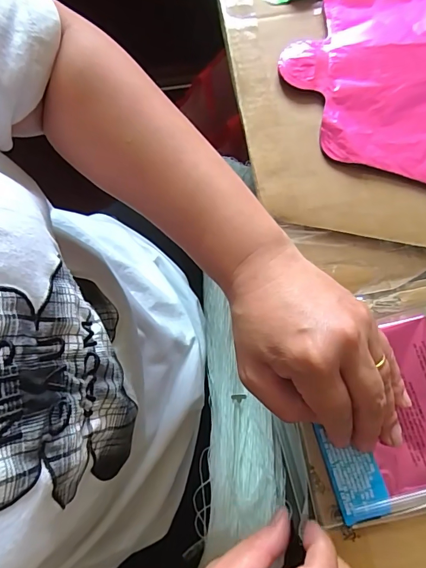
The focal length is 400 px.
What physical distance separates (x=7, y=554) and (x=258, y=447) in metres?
0.344

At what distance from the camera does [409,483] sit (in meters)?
0.249

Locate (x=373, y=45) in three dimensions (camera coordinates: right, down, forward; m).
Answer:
(0.132, -0.196, 0.318)

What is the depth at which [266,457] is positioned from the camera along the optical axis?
0.467 metres

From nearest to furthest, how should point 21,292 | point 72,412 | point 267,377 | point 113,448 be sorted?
point 21,292 < point 72,412 < point 267,377 < point 113,448

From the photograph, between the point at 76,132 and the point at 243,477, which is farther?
the point at 243,477

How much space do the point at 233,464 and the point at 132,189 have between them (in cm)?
33.1

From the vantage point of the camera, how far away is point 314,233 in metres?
0.291

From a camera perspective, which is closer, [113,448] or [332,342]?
[332,342]

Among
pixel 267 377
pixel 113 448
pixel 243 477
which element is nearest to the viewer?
pixel 267 377

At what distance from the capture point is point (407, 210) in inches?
11.30

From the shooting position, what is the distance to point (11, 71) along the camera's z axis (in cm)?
21.1

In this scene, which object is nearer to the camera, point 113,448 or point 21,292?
point 21,292

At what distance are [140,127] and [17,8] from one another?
89 millimetres

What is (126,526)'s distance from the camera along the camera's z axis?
1.156 feet

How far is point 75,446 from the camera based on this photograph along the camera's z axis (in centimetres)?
20.9

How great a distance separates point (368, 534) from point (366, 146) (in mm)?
261

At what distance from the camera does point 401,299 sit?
0.278 metres

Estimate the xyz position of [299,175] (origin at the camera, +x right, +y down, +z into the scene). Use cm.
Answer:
(6.5, -8.2, 29.6)

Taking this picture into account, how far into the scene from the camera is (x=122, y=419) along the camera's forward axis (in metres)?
0.267

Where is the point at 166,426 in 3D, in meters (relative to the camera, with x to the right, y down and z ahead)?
(-0.042, 0.128, 0.370)

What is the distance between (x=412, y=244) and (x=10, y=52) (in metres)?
0.279

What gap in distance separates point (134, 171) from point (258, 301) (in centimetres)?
11.1
